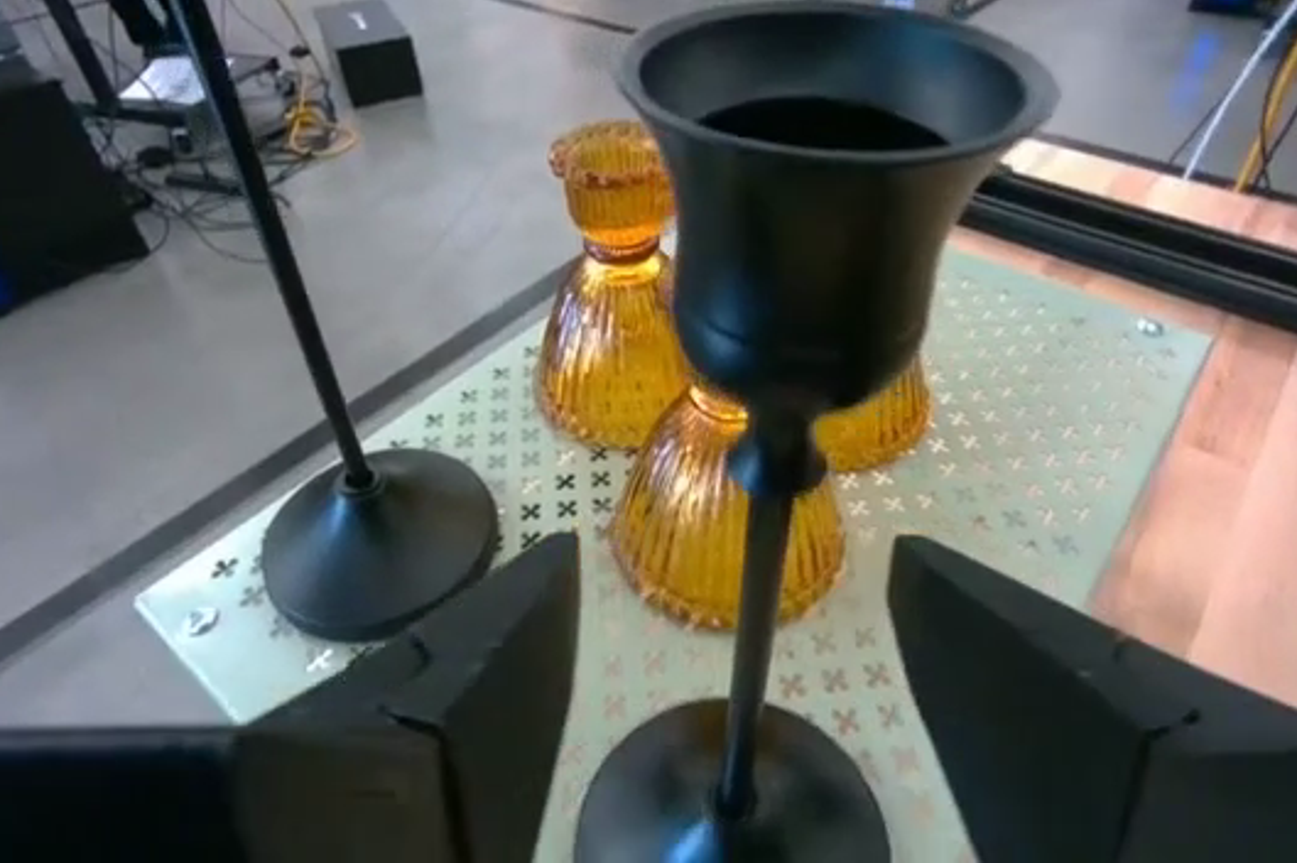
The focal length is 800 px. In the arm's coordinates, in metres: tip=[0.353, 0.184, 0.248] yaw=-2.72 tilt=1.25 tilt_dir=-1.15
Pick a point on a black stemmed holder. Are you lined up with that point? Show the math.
Black stemmed holder: pixel (837, 114)
Where the gripper would land if lowered vertically: (740, 568)
Offset right in the image ~ 0.009 m
Offset up in the image ~ 0.012 m
Image right, in the arm's axes = (cos(yaw), sin(yaw)) = (cos(-2.72), sin(-2.72)) = (-0.912, -0.409)
Image up, in the arm's axes = (-sin(yaw), cos(yaw)) = (0.409, -0.912)
Move = offset right * image right + offset up * image up = 0.009 * (-0.912, -0.409) + 0.012 * (0.409, -0.912) = (-0.003, -0.015) m
New position = tip + move = (0.353, 0.184) + (-0.003, -0.015) = (0.350, 0.169) m
Distance to move = sqrt((-0.003)**2 + (-0.015)**2) = 0.015 m
Lined up (within 0.02 m)? 0.015 < 0.02, so yes
